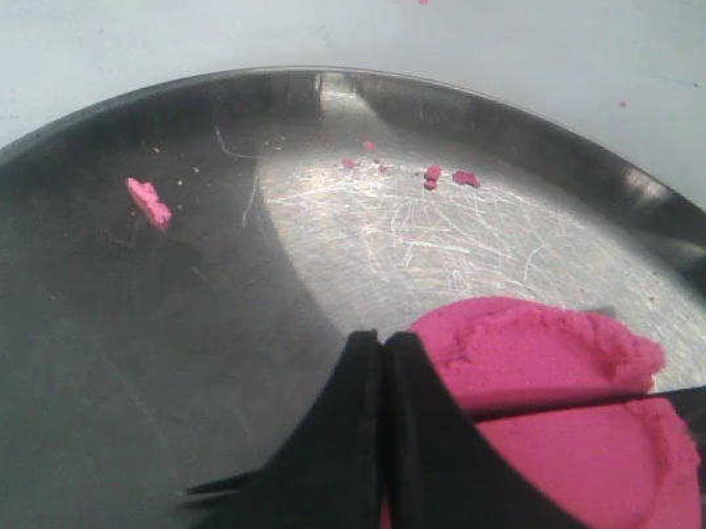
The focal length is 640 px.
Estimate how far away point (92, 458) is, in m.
0.122
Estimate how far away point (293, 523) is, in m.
0.063
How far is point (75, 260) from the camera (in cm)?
14.7
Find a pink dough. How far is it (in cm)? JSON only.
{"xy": [143, 192], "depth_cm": 16.5}
